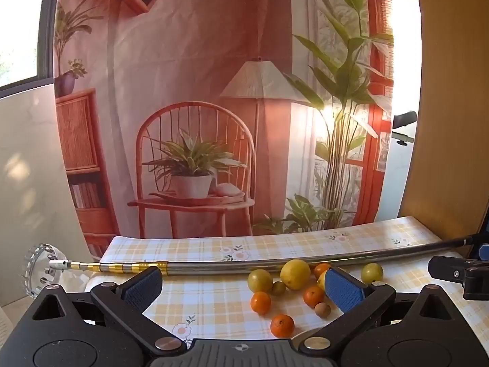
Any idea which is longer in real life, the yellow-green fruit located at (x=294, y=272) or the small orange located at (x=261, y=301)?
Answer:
yellow-green fruit
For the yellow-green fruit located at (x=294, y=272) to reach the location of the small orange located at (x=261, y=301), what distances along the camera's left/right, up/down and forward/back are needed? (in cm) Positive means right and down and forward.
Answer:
(-6.3, +4.0, -3.8)
